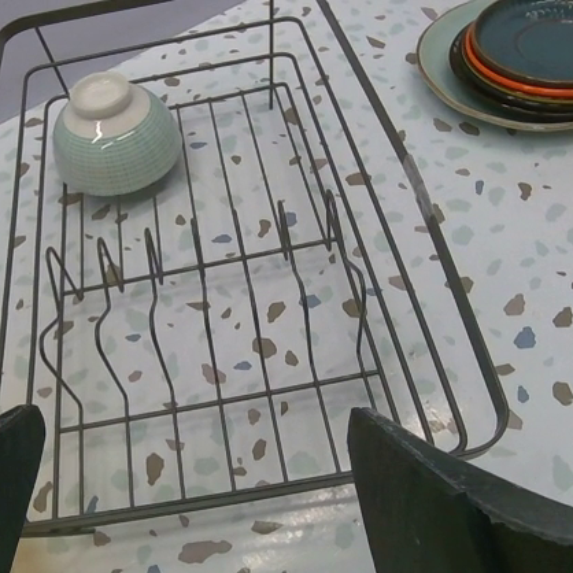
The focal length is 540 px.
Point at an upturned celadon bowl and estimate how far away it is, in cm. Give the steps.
Location: (117, 133)
Edges: (102, 73), (126, 194)
Span in pixels = √((126 - 102)² + (194 - 73)²) = 123 px
True span ≈ 9.6 cm
Depth = focal length · true span / span in pixels = 540 · 9.6 / 123 = 42.1 cm
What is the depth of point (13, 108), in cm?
55.8
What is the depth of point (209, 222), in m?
0.441
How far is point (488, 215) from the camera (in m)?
0.410
